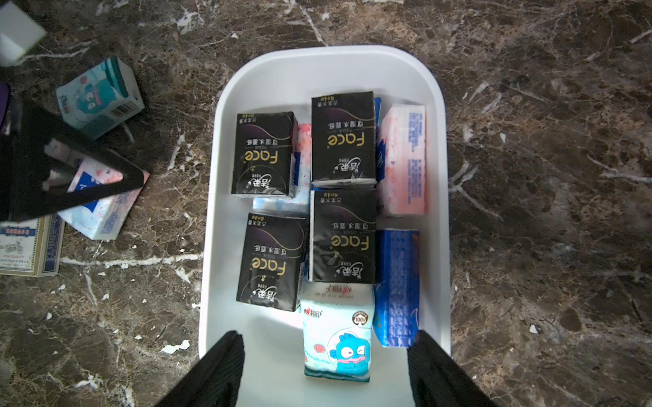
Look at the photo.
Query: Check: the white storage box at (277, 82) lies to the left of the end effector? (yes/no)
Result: yes
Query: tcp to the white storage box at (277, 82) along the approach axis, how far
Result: 15 cm
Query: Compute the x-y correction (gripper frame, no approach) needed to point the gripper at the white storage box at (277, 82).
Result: left 4 cm, up 9 cm
